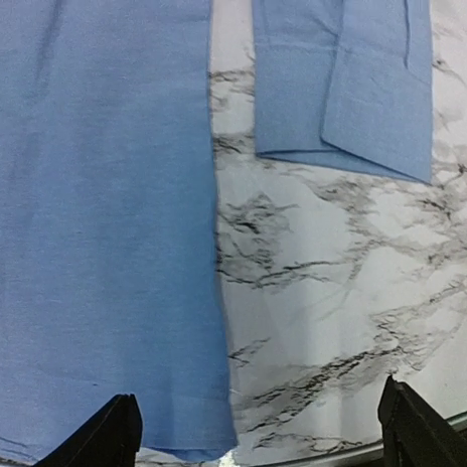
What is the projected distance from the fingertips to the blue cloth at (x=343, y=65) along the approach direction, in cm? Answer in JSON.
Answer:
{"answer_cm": 12.0}
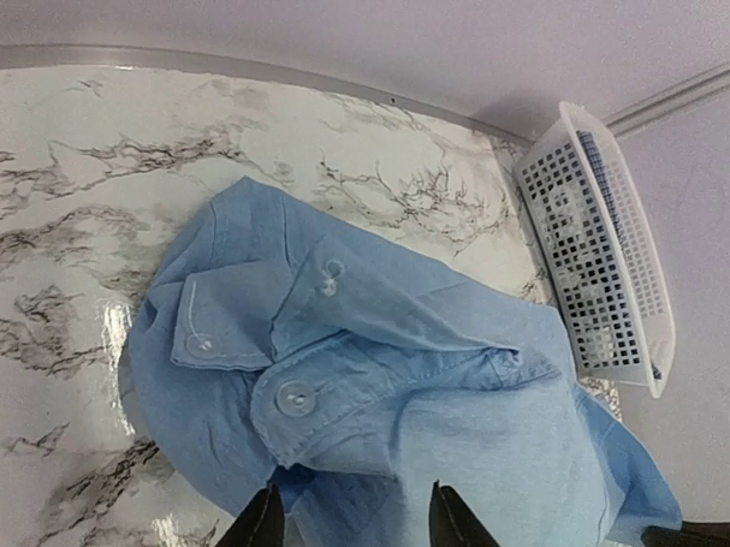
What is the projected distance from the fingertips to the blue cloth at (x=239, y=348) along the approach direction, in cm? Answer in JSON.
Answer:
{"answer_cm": 7.3}
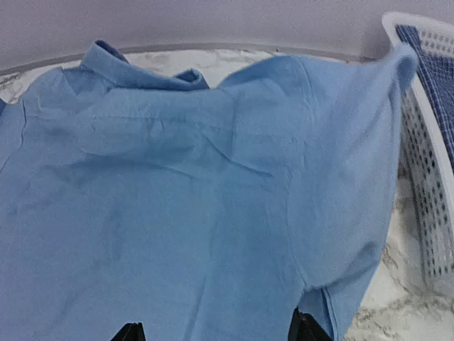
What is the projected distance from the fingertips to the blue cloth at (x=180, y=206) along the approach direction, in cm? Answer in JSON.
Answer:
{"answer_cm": 19.3}
